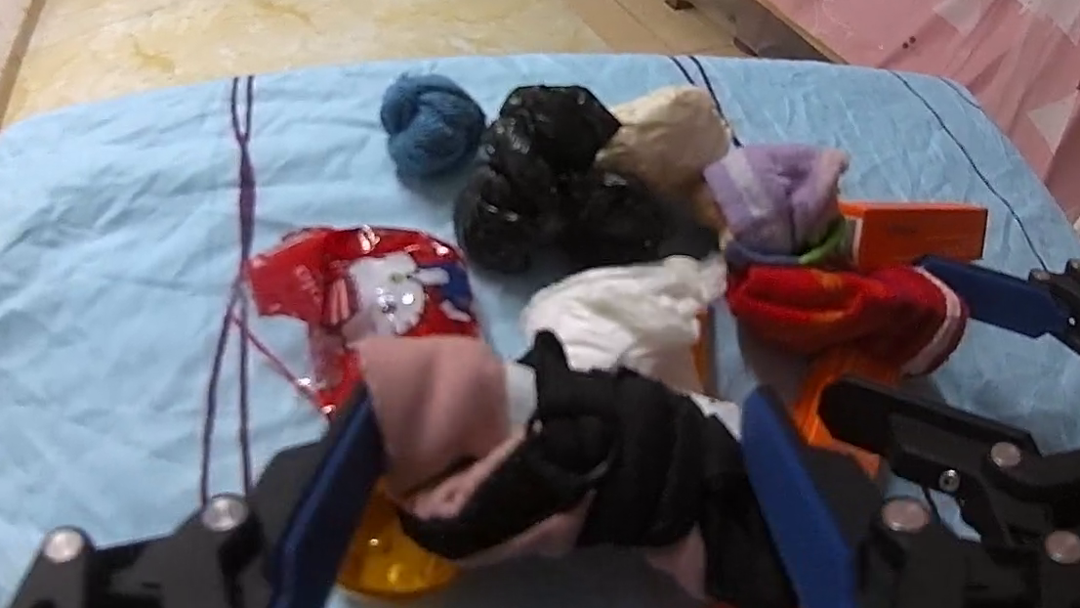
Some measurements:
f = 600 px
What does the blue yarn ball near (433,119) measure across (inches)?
Maybe 1.3in.
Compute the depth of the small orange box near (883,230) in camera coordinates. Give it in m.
I'd say 0.189m.
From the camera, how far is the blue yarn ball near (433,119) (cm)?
Maybe 19.4cm.
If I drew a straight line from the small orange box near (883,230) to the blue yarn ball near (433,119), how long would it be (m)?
About 0.158m.
